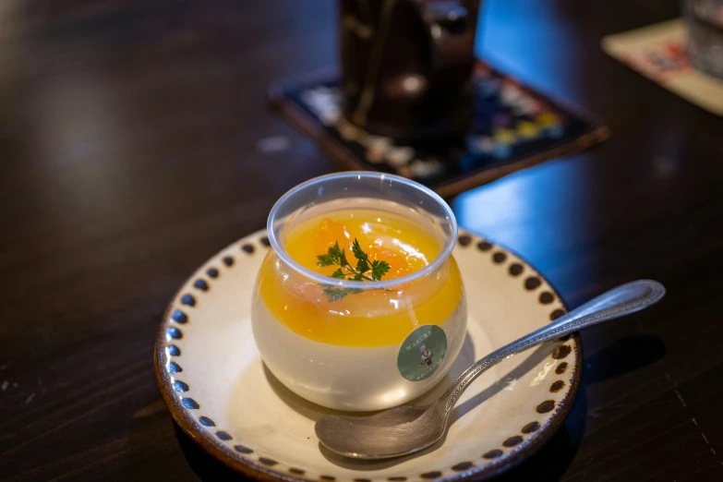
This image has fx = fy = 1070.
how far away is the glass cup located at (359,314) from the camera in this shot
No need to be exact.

34 cm.

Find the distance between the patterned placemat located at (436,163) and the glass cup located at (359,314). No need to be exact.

19 cm.

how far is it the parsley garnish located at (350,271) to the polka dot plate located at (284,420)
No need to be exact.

6 cm.

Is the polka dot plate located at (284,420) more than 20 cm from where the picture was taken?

Yes.

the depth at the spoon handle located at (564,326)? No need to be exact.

37 cm.

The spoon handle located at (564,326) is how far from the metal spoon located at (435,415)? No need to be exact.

6 cm.

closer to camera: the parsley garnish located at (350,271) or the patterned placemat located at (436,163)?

The parsley garnish.

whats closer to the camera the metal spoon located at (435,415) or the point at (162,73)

The metal spoon located at (435,415).

